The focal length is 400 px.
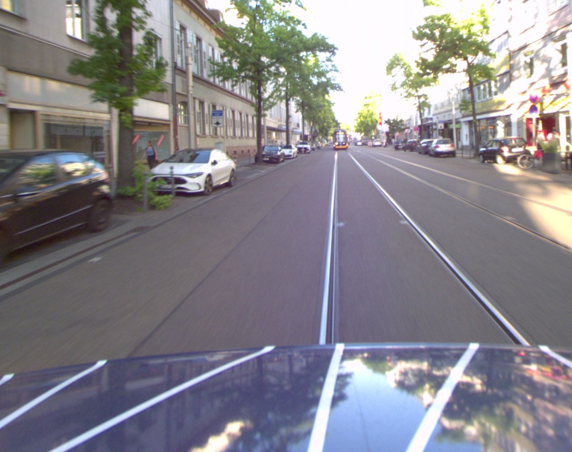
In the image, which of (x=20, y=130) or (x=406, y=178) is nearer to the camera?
(x=20, y=130)

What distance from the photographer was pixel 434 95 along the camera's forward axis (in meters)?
49.1

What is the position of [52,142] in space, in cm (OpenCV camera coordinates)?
(-972, -370, 1800)

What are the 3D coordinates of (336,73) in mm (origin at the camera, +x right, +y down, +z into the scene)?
(5515, -16123, 39676)

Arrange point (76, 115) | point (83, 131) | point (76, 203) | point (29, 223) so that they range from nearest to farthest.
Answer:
point (29, 223), point (76, 203), point (76, 115), point (83, 131)

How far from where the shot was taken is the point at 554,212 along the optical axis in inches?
307

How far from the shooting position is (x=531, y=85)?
2367cm

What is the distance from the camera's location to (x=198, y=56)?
91.4 ft

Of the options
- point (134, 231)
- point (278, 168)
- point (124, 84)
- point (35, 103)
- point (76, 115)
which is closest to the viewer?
point (134, 231)

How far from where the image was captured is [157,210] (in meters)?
10.4

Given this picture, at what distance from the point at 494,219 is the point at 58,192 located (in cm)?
789

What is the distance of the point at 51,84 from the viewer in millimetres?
13868

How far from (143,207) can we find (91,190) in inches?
106

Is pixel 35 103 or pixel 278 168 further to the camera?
pixel 278 168

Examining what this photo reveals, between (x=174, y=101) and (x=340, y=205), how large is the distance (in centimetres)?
1651

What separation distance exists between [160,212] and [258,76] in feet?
61.4

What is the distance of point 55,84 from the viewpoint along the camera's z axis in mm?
14033

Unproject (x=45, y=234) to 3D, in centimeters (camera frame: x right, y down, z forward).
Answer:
(-367, 4, 695)

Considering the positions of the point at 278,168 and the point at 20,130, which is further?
the point at 278,168

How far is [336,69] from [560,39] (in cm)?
2599

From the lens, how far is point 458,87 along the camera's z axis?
132 ft

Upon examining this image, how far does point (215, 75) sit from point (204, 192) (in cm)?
1625

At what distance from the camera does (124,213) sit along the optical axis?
9.17 metres
